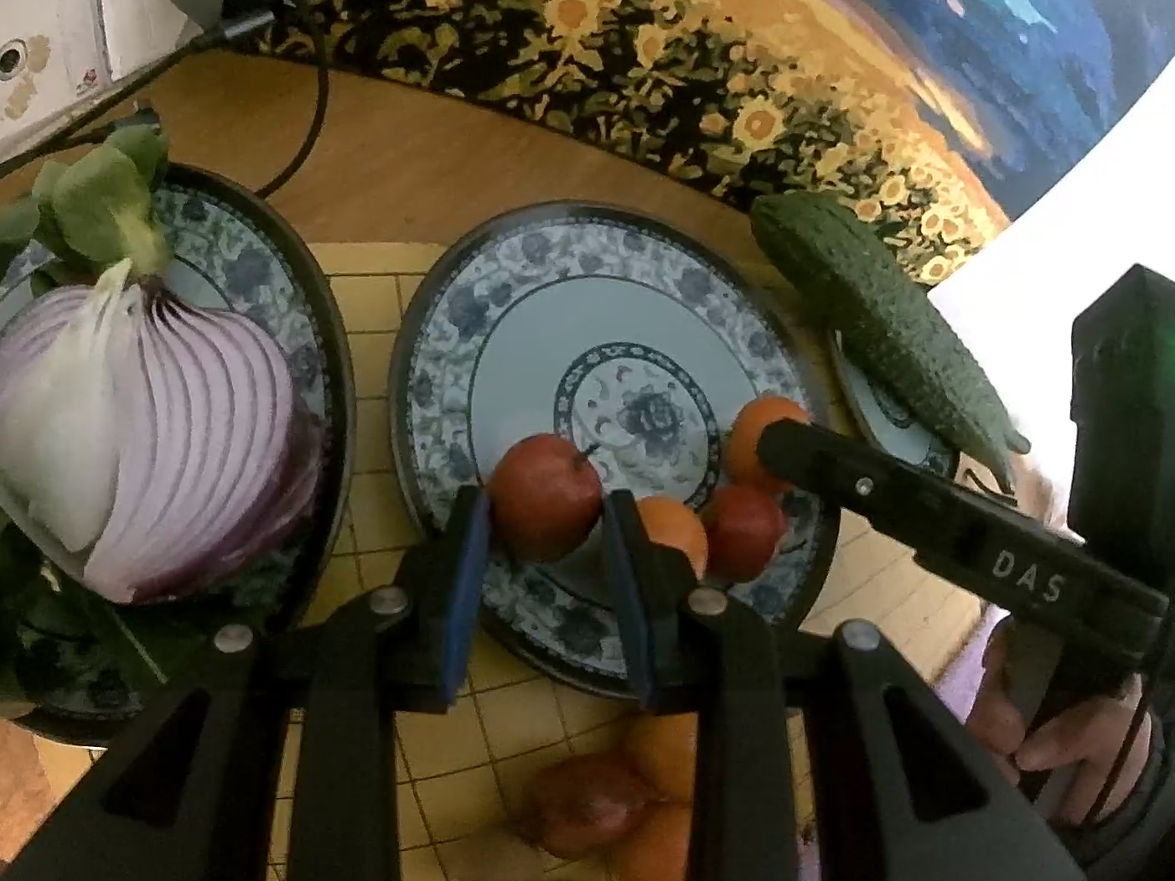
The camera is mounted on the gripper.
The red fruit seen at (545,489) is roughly 1.1 inches across.
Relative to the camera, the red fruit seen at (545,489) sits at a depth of 4.6 inches.
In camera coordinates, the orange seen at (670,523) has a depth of 5.2 inches.
